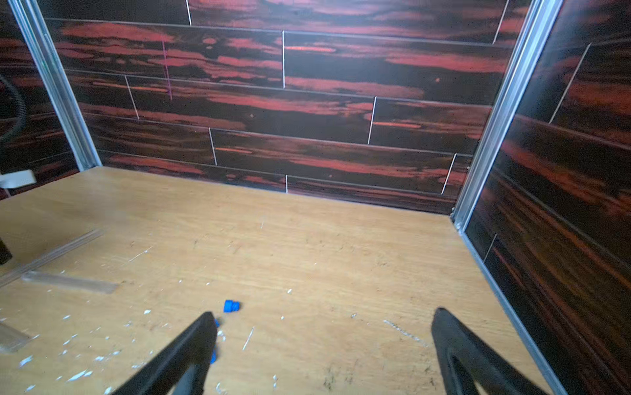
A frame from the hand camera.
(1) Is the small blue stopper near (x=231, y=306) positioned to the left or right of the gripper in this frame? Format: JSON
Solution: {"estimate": "left"}
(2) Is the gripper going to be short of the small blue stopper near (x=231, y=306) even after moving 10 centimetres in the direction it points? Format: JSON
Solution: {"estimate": true}
